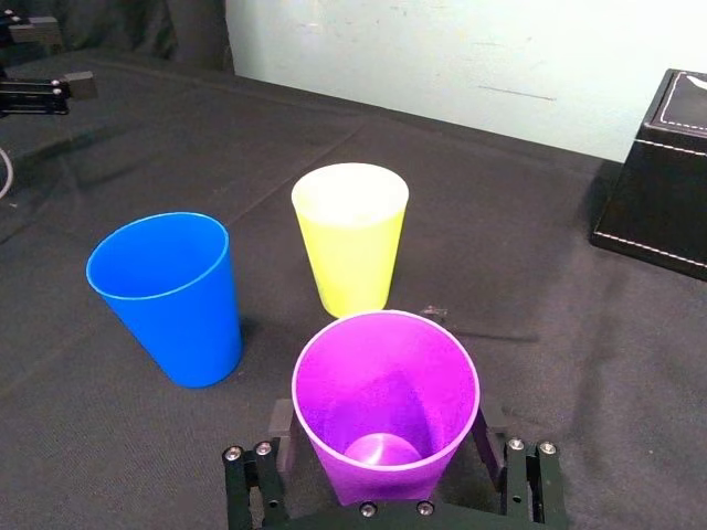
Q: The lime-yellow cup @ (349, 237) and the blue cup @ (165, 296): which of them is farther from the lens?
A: the lime-yellow cup
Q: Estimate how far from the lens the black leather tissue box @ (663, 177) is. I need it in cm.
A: about 27.5 centimeters
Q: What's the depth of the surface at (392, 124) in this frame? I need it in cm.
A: about 49.5 centimeters
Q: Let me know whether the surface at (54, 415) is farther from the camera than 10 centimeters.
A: yes
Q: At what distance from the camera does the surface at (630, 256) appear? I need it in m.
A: about 0.318 meters
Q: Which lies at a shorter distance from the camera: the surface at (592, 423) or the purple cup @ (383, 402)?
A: the purple cup @ (383, 402)
